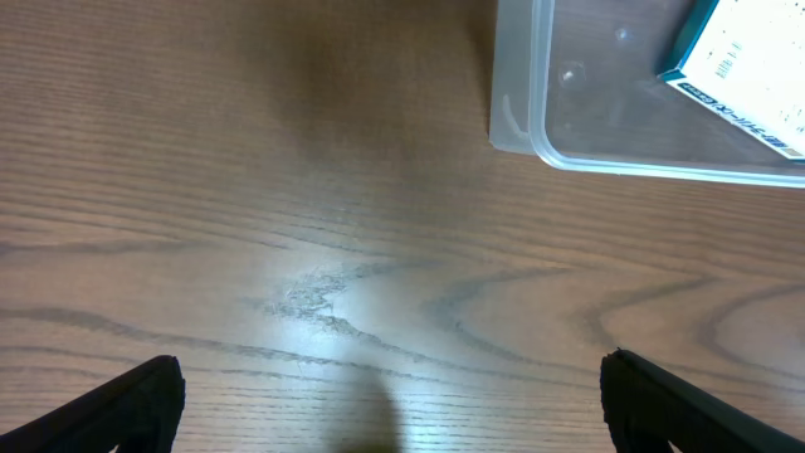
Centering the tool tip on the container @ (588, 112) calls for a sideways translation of 12.3 cm right.
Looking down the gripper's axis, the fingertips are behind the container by 21.0 cm.
